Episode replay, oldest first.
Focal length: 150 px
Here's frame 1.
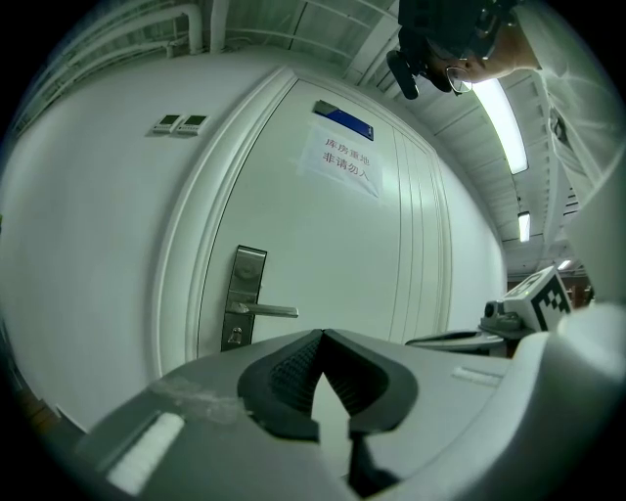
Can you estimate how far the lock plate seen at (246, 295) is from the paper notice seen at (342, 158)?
From the paper notice seen at (342, 158) to the lock plate seen at (246, 295) it is 526 millimetres.
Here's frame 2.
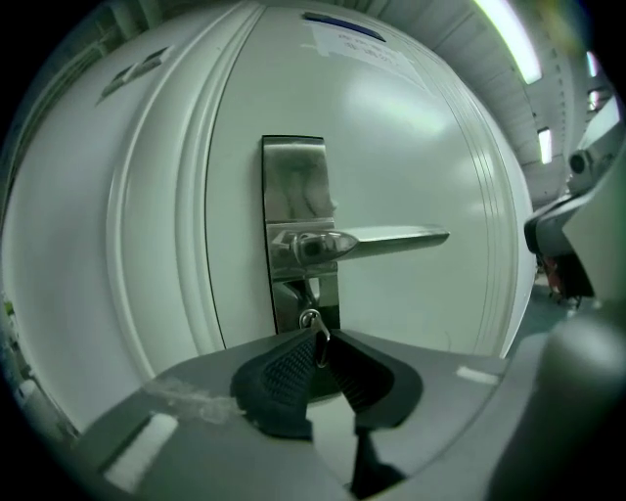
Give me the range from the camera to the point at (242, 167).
The camera sees the point at (242, 167) at a depth of 129 millimetres.
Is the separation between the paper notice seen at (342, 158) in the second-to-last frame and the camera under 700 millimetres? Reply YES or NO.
YES.
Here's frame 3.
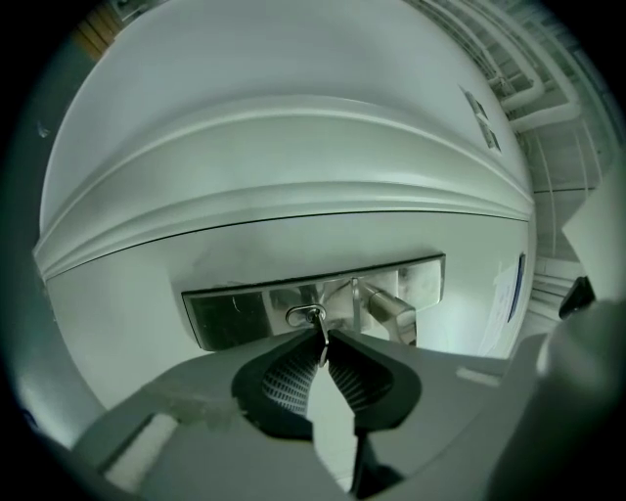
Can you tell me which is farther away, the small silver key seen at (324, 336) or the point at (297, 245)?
When the small silver key seen at (324, 336) and the point at (297, 245) are compared by camera distance, the farther is the point at (297, 245).
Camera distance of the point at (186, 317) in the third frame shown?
Relative to the camera, the point at (186, 317) in the third frame shown sits at a depth of 114 millimetres.
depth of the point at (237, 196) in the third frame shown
Relative to the camera, the point at (237, 196) in the third frame shown sits at a depth of 112 millimetres.
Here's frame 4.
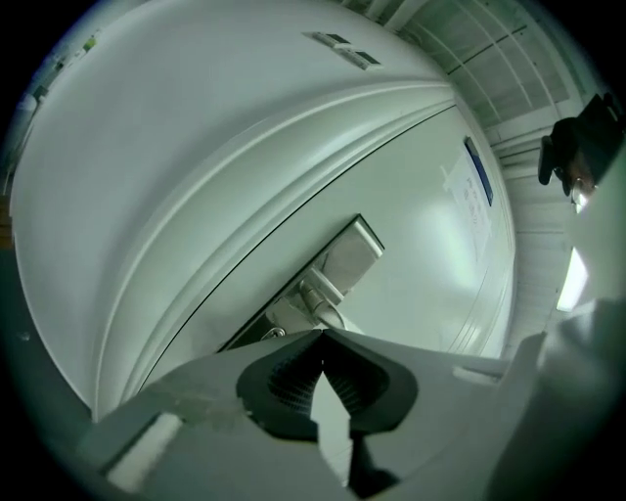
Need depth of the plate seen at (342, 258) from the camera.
The estimated depth of the plate seen at (342, 258) from the camera is 205 millimetres.
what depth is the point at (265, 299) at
The range from the camera to the point at (265, 299) is 179 millimetres.
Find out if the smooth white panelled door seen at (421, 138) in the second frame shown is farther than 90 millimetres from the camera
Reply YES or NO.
YES.
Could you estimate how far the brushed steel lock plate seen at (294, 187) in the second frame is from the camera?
Seen from the camera, the brushed steel lock plate seen at (294, 187) in the second frame lies at a depth of 139 millimetres.
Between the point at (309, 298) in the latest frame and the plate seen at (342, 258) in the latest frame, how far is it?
The actual distance between the plate seen at (342, 258) in the latest frame and the point at (309, 298) in the latest frame is close to 72 millimetres.
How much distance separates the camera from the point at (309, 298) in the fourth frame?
In camera coordinates, the point at (309, 298) in the fourth frame has a depth of 178 millimetres.
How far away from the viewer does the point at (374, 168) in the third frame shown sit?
The distance from the camera to the point at (374, 168) in the third frame shown is 133 millimetres.
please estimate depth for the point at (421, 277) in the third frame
The camera sees the point at (421, 277) in the third frame at a depth of 170 millimetres.
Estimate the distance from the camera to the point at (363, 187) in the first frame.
The point at (363, 187) in the first frame sits 477 millimetres from the camera.
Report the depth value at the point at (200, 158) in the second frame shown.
From the lens, the point at (200, 158) in the second frame shown is about 115 millimetres away.
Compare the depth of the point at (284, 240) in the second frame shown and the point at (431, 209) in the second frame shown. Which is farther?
Looking at the point at (284, 240) in the second frame shown and the point at (431, 209) in the second frame shown, the one further back is the point at (431, 209) in the second frame shown.
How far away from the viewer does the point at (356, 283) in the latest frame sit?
The point at (356, 283) in the latest frame appears at a camera distance of 217 millimetres.
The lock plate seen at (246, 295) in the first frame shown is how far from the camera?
The camera is separated from the lock plate seen at (246, 295) in the first frame shown by 317 millimetres.
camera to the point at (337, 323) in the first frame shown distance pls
The distance from the camera to the point at (337, 323) in the first frame shown is 386 millimetres.
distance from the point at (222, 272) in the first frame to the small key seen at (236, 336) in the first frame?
Taking depth into account, the point at (222, 272) in the first frame and the small key seen at (236, 336) in the first frame are 152 millimetres apart.
